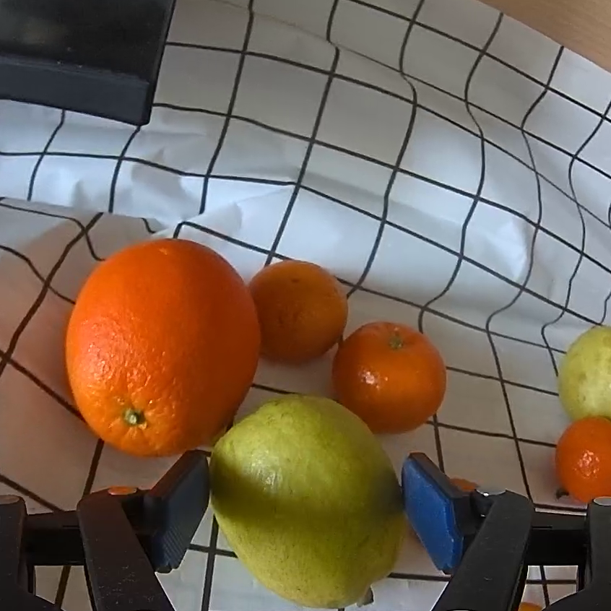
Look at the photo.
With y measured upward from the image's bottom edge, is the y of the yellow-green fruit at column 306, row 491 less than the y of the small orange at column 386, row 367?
yes
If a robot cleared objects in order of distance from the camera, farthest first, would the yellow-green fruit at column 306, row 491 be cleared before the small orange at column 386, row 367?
no
